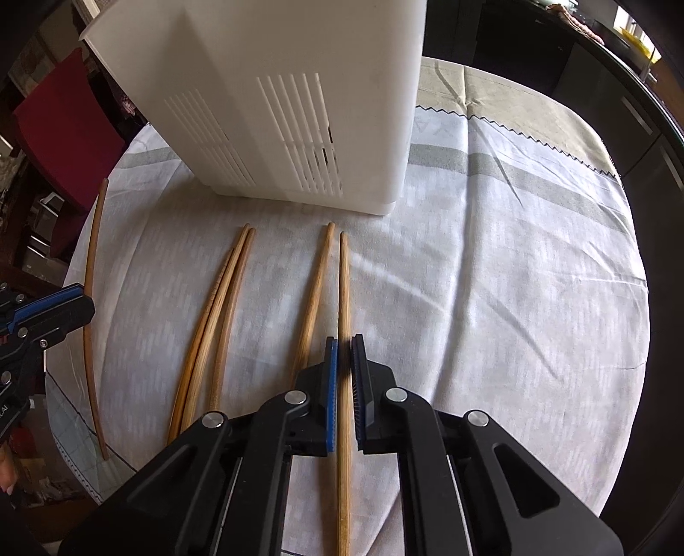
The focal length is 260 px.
**Question:** what is distance between the spot at (299, 504) and the spot at (365, 142)
[A] 18.6 centimeters [B] 11.8 centimeters
**Answer:** [A] 18.6 centimeters

**Question:** what is distance between the spot at (509, 119) and the spot at (353, 290)
[A] 4.7 centimeters [B] 10.1 centimeters [C] 47.2 centimeters [D] 21.8 centimeters
**Answer:** [D] 21.8 centimeters

**Question:** what is distance between the spot at (294, 191) and the spot at (448, 426)
[A] 14.0 centimeters [B] 3.2 centimeters [C] 6.7 centimeters
**Answer:** [A] 14.0 centimeters

**Question:** What's the depth to the spot at (299, 504)?
[A] 11.0 centimeters [B] 5.4 centimeters
**Answer:** [A] 11.0 centimeters

**Question:** Estimate how far from the lens the spot at (448, 426) is.
[A] 3.6 centimeters [B] 7.2 centimeters
**Answer:** [B] 7.2 centimeters

